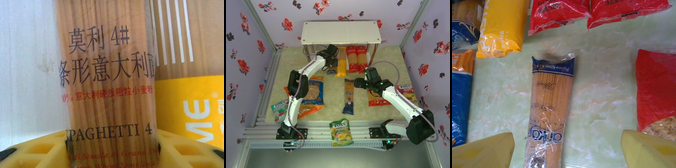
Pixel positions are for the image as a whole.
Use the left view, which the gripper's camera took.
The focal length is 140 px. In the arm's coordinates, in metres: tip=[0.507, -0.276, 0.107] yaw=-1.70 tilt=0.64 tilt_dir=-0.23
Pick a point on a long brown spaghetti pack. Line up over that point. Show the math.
Long brown spaghetti pack: pixel (108, 70)
Where the gripper would land: (113, 126)
Error right in the picture ≈ -0.004 m
Error up in the picture ≈ 0.034 m
Picture right, in the arm's axes = (cos(yaw), sin(yaw)) = (cos(-1.70), sin(-1.70)) = (-0.129, -0.992)
Picture up, in the arm's axes = (-sin(yaw), cos(yaw)) = (0.992, -0.129)
Move = error right × picture right + error up × picture up = -0.004 × (-0.129, -0.992) + 0.034 × (0.992, -0.129) = (0.034, 0.000) m
Target = tip + move = (0.507, -0.276) + (0.034, 0.000) = (0.541, -0.276) m
Length of the move = √(0.034² + 0.000²) = 0.034 m
Lined up before the move (within 0.02 m)? 0.034 ≥ 0.02, so no
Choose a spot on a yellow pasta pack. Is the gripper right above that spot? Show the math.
Yellow pasta pack: pixel (189, 108)
Where the gripper would land: (113, 126)
Error right in the picture ≈ 0.050 m
Error up in the picture ≈ 0.014 m
Picture right, in the arm's axes = (cos(yaw), sin(yaw)) = (cos(-1.70), sin(-1.70)) = (-0.129, -0.992)
Picture up, in the arm's axes = (-sin(yaw), cos(yaw)) = (0.992, -0.129)
Move = error right × picture right + error up × picture up = 0.050 × (-0.129, -0.992) + 0.014 × (0.992, -0.129) = (0.007, -0.051) m
Target = tip + move = (0.507, -0.276) + (0.007, -0.051) = (0.514, -0.327) m
Length of the move = √(0.007² + (-0.051)²) = 0.051 m
Lined up (within 0.02 m)? 0.051 ≥ 0.02, so no
